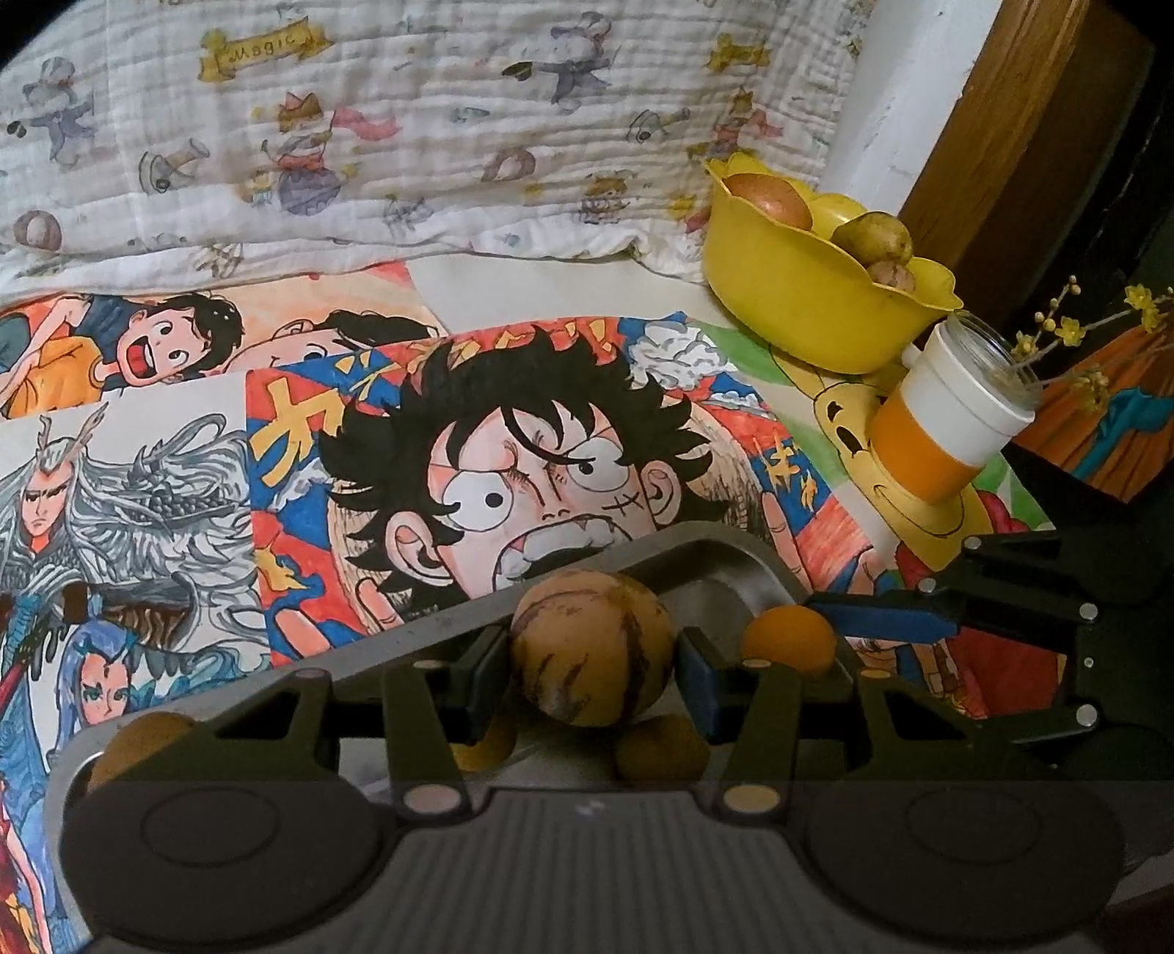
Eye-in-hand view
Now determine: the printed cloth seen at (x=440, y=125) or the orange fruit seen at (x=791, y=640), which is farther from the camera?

the printed cloth

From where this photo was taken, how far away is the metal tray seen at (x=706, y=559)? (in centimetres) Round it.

about 23 cm

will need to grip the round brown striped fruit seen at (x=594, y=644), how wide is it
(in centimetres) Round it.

about 5 cm

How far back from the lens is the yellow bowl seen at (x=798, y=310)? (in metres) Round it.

about 0.31 m

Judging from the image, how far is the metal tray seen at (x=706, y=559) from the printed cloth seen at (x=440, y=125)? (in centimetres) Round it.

about 28 cm

